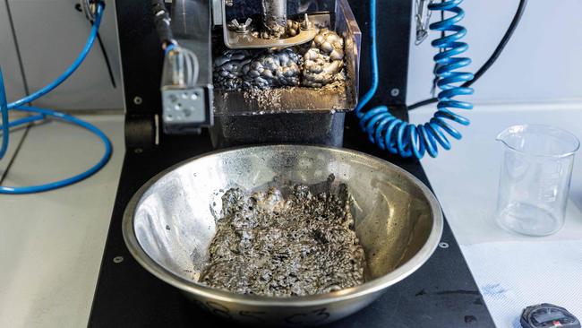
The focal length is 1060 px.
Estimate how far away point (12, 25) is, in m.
1.432
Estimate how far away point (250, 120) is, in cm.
122.5
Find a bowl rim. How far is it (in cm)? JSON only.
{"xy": [283, 300], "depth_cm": 96.9}
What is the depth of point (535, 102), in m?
1.506
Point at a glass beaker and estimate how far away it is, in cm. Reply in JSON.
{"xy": [534, 178], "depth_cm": 129.0}
